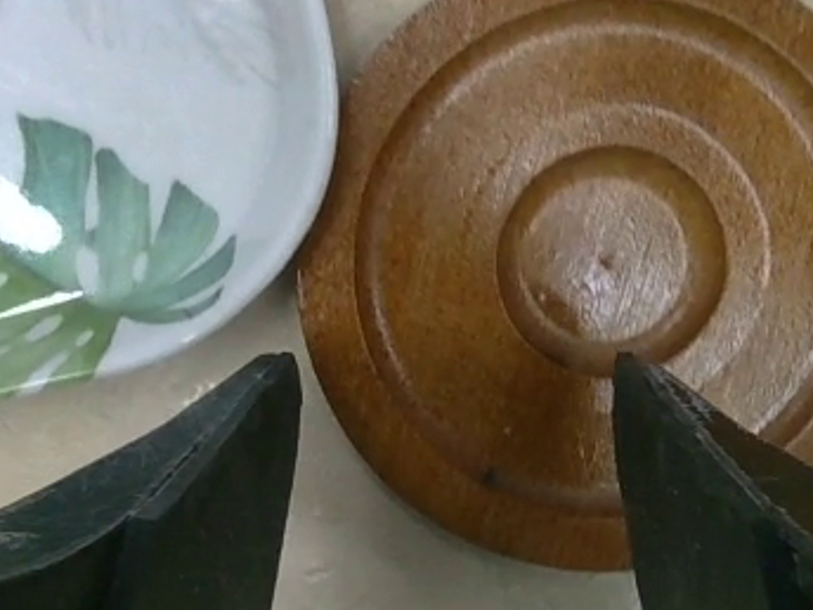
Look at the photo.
TCP to the brown saucer at (615, 150) along tool axis	0.04 m.
side shift to align with the brown saucer at (615, 150)	0.03 m to the right.
